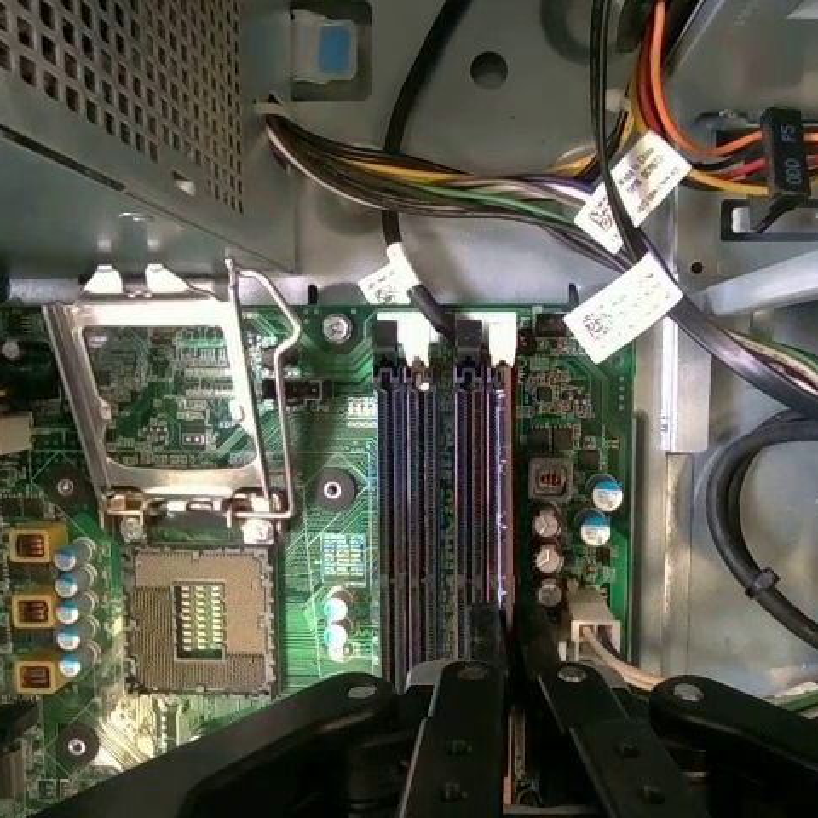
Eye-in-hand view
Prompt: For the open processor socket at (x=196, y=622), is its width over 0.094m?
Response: No

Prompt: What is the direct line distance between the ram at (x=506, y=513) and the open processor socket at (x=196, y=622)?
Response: 0.094m

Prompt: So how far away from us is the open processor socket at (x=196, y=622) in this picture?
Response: 0.186m

